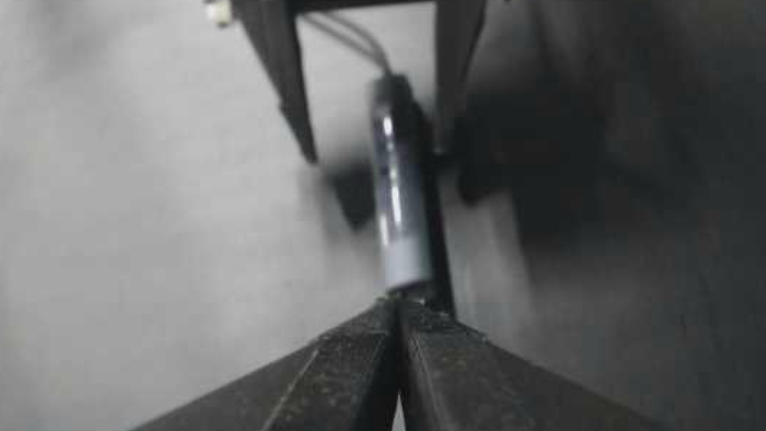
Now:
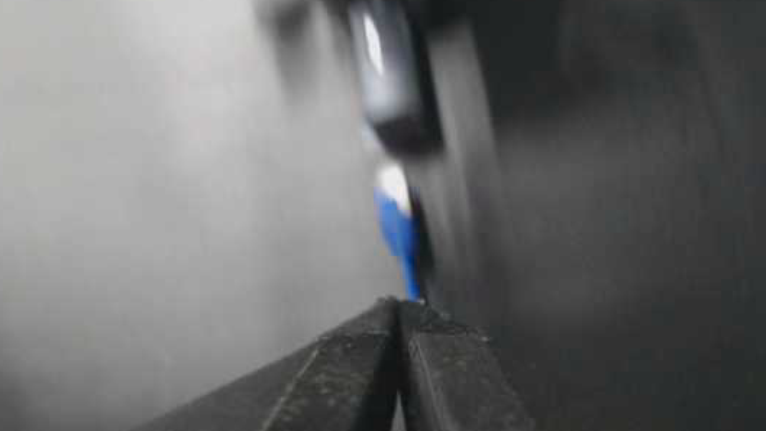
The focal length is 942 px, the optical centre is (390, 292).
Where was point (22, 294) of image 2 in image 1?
out of view
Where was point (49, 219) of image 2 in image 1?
[98, 395]
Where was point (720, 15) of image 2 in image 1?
[711, 237]
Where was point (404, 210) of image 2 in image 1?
hidden
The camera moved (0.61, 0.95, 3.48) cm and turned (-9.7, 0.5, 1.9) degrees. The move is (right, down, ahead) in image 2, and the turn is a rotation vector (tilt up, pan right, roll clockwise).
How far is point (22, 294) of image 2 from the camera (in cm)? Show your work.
In image 1: out of view, so can't triangulate
Depth ≈ 37.4 cm
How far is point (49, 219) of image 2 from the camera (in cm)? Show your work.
In image 1: (98, 395)
Lens distortion: small
Corrected for the turn = (98, 395) rotated by (9.7, -0.5, -1.9) degrees = (91, 245)
Parallax in x = 91 - 49 = 42 px
Pixels from centre = 91 - 390 = -299 px
Depth = (focal length × move right - pixels from centre × move ahead) / parallax = (942 × 0.61 - (-299) × 3.48) / 42 = (574.62 - (-1040.52)) / 42 = 1615.14 / 42 = 38.5 cm
